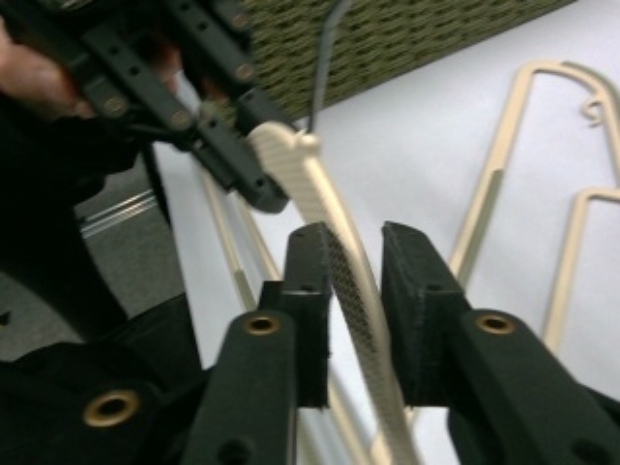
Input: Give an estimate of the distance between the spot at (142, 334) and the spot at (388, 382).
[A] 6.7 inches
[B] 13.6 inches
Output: [B] 13.6 inches
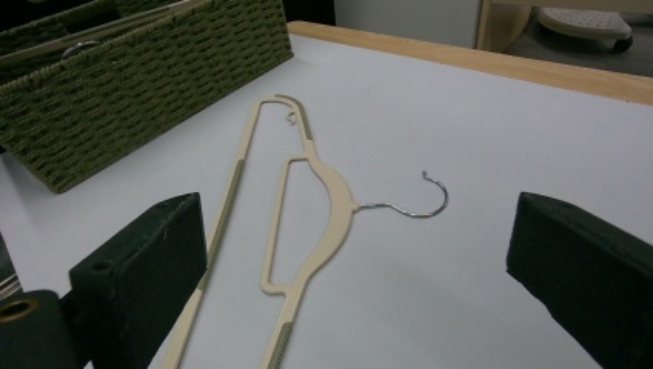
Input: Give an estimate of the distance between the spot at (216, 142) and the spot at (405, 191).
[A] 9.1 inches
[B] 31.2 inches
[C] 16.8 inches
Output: [A] 9.1 inches
